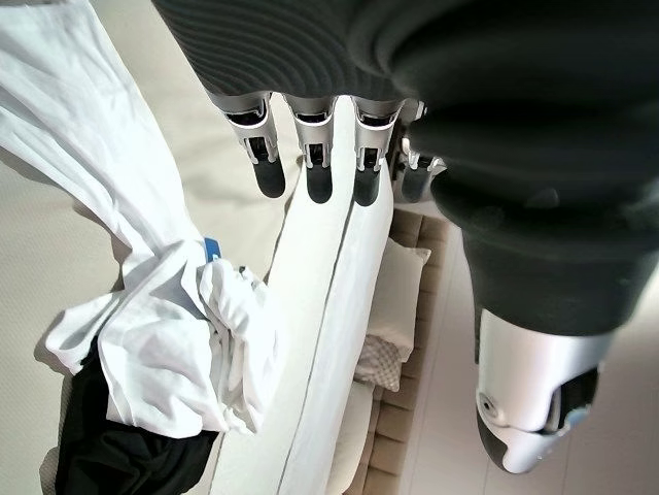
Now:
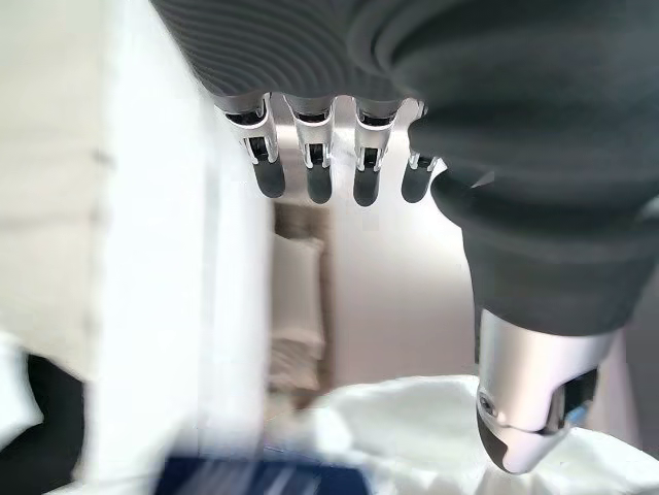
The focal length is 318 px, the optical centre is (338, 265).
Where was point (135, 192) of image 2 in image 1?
hidden
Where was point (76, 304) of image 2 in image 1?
[256, 264]
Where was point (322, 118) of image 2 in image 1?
on the gripper
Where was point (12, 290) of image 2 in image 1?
[229, 245]
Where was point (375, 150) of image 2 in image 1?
on the gripper
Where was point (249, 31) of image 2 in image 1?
on the gripper
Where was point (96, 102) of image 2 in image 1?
hidden
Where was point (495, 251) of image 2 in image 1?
on the gripper
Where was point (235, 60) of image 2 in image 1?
on the gripper
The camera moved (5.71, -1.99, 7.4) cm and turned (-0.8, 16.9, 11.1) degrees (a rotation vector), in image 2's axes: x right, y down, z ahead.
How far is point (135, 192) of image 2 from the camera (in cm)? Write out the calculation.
Same point in image 1: hidden, so can't triangulate
Estimated depth ≈ 60.5 cm
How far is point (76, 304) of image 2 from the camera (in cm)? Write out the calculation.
Same point in image 1: (256, 264)
Lens distortion: small
Without the rotation = (256, 264) rotated by (0.8, -16.9, -11.1) degrees = (146, 287)
Parallax in x = 146 − 76 = 70 px
Pixels from centre = 146 − 338 = -192 px
Depth = (focal length × move right − pixels from centre × move ahead) / parallax = (318 × 5.71 − (-192) × 7.4) / 70 = (1815.78 − (-1420.8)) / 70 = 3236.58 / 70 = 46.2 cm
